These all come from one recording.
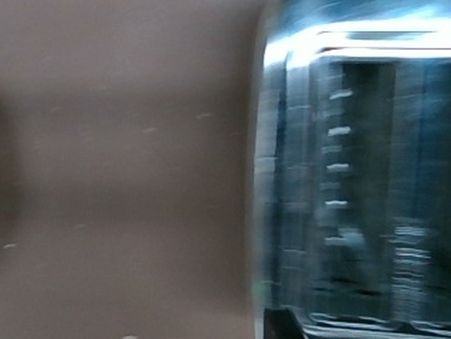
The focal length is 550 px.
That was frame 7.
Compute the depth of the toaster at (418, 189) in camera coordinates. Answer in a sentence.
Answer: Relative to the camera, the toaster at (418, 189) sits at a depth of 29.7 centimeters.
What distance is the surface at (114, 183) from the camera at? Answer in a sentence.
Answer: The surface at (114, 183) lies at roughly 48.1 centimeters from the camera.
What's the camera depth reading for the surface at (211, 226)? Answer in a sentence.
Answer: The distance between the lens and the surface at (211, 226) is 48.6 centimeters.
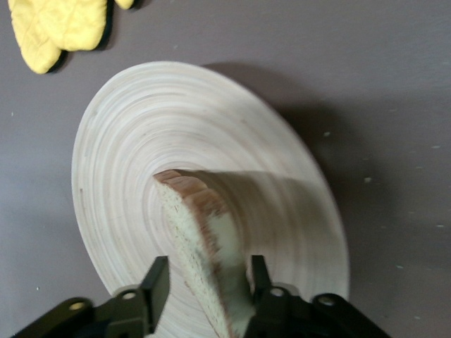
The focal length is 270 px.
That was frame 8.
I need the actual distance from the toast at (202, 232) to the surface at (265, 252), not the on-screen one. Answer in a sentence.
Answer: Measured in 3D, the distance from the toast at (202, 232) to the surface at (265, 252) is 10.2 centimeters.
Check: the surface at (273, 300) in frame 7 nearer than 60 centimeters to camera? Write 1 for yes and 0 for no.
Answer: 1
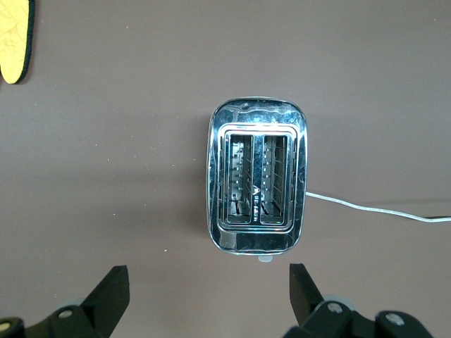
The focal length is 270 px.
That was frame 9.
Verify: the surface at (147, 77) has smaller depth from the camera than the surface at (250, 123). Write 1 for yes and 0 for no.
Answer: 0
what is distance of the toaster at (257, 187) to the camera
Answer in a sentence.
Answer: Looking through the camera, the toaster at (257, 187) is about 42.4 centimeters away.
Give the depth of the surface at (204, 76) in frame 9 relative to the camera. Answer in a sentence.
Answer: The distance from the camera to the surface at (204, 76) in frame 9 is 57.9 centimeters.
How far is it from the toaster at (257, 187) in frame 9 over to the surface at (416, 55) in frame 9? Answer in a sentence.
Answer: Between the toaster at (257, 187) in frame 9 and the surface at (416, 55) in frame 9, the distance is 46.7 centimeters.
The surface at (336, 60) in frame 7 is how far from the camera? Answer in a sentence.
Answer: The z-distance from the camera to the surface at (336, 60) in frame 7 is 27.5 centimeters.
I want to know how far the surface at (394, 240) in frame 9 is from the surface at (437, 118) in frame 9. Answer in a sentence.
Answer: The 3D distance between the surface at (394, 240) in frame 9 and the surface at (437, 118) in frame 9 comes to 28.7 centimeters.
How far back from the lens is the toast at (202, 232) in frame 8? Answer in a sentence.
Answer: The toast at (202, 232) in frame 8 has a depth from the camera of 14.8 centimeters.
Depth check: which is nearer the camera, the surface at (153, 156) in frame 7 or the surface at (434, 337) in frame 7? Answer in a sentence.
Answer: The nearer to the camera, of the surface at (153, 156) in frame 7 and the surface at (434, 337) in frame 7, is the surface at (434, 337) in frame 7.
